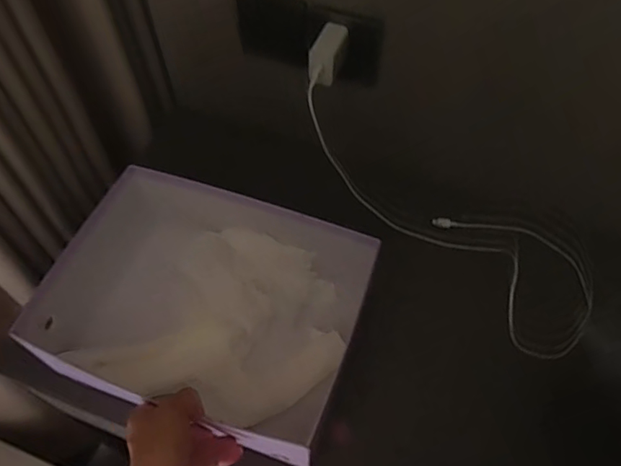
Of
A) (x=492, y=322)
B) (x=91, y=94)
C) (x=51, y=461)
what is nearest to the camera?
(x=492, y=322)

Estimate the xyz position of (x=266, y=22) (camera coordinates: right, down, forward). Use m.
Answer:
(-0.051, -0.247, 0.617)

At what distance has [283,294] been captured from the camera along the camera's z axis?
0.61 meters

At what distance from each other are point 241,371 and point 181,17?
0.44m

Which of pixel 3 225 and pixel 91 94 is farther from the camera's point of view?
pixel 91 94

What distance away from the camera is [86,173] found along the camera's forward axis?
0.76 meters

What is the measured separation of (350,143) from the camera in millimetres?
690

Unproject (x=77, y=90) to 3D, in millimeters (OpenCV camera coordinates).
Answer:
(-321, -196, 731)

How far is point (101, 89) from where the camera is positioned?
752 millimetres

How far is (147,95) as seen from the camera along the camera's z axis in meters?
0.84

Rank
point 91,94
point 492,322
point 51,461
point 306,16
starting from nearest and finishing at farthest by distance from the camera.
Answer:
point 306,16 → point 492,322 → point 91,94 → point 51,461

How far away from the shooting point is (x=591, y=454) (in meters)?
0.58

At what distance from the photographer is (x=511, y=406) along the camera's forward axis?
25.36 inches

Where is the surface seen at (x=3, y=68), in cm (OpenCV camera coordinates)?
(-32.9, -17.7, 57.1)

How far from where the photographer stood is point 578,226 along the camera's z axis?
0.79 meters

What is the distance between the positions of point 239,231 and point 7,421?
598 mm

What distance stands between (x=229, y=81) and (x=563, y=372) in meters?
0.55

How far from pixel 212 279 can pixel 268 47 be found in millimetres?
287

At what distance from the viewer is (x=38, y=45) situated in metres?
0.62

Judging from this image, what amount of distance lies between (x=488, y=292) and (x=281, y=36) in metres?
0.40

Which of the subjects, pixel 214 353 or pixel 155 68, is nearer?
pixel 214 353

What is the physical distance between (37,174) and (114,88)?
0.18 metres

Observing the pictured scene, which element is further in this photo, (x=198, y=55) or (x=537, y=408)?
(x=198, y=55)
